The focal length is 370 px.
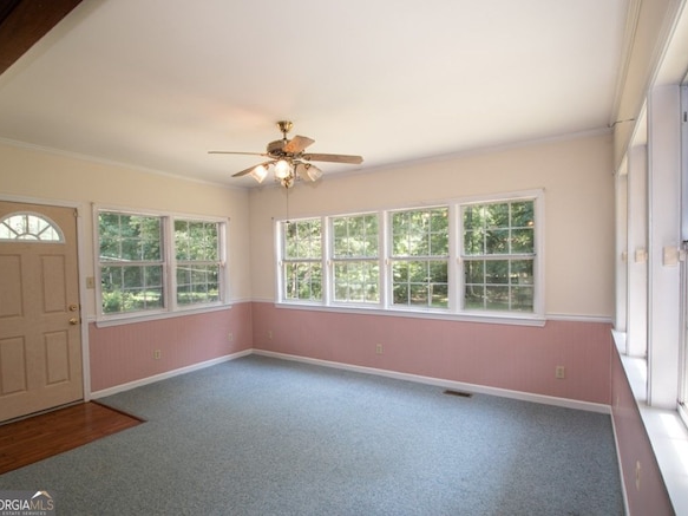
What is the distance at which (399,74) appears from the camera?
7.63 feet

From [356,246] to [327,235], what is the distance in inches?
18.5

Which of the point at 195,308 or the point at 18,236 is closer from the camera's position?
the point at 18,236

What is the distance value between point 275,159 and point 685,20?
7.74 ft

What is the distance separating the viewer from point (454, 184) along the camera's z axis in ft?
13.3

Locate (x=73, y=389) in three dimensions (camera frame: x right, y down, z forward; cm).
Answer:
(-279, 135, 393)

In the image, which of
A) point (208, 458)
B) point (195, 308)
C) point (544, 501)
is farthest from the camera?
point (195, 308)

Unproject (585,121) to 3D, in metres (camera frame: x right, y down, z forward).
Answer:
(2.06, -1.16, 3.08)

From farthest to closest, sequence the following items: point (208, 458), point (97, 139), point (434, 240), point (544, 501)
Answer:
point (434, 240) → point (97, 139) → point (208, 458) → point (544, 501)

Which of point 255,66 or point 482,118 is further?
point 482,118

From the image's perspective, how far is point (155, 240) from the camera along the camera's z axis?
473cm

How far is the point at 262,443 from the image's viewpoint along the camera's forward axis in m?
2.97

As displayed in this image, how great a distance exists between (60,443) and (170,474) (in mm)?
1237

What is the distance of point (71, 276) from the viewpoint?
392cm

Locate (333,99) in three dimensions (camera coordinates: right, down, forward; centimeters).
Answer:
(-7, -115, 269)

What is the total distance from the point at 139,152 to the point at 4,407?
2686mm

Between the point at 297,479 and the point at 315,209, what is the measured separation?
3421 mm

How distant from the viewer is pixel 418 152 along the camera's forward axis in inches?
157

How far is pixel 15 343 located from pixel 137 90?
8.99ft

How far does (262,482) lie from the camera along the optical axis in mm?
2463

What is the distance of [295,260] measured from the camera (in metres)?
5.47

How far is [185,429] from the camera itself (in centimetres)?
327

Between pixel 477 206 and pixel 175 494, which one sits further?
pixel 477 206
